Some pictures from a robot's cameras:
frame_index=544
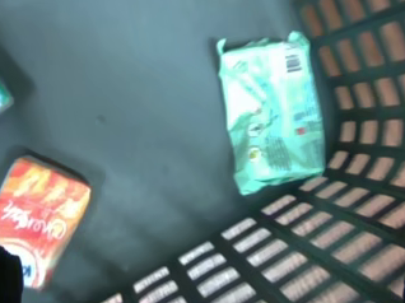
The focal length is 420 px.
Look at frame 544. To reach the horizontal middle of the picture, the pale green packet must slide left.
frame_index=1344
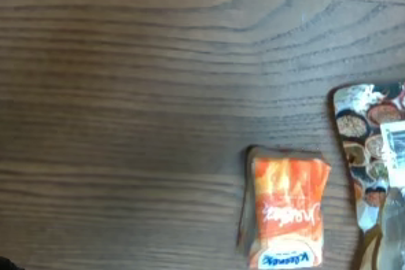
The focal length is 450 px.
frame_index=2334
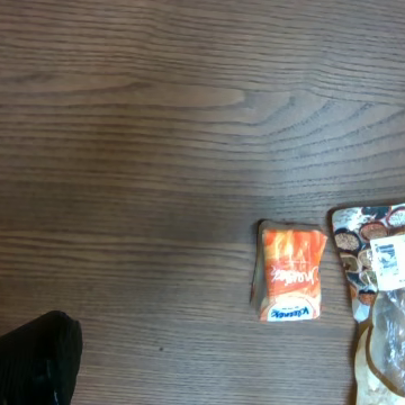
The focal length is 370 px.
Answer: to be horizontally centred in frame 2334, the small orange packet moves left.
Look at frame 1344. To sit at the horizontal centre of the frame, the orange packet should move left.
